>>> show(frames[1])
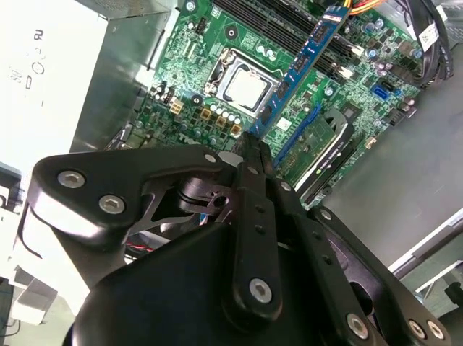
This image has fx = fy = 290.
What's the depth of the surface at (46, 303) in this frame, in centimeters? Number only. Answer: 29
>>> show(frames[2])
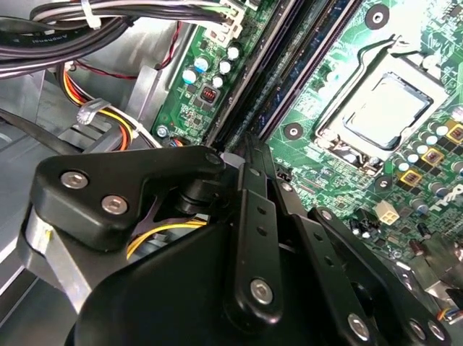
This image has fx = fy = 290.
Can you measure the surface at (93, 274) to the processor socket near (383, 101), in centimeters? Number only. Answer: 17
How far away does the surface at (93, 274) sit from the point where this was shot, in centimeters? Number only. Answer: 6
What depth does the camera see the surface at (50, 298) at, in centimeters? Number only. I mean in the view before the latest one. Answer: 30
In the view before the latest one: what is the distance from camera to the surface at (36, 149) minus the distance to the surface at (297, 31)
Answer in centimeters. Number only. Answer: -9
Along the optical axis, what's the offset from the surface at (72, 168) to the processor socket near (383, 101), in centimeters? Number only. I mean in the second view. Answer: 9
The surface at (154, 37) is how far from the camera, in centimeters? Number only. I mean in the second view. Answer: 17
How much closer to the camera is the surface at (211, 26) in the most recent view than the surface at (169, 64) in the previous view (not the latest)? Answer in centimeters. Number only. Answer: 16
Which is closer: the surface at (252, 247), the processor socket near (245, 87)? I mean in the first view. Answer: surface at (252, 247)
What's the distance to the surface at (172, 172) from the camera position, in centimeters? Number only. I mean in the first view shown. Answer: 10
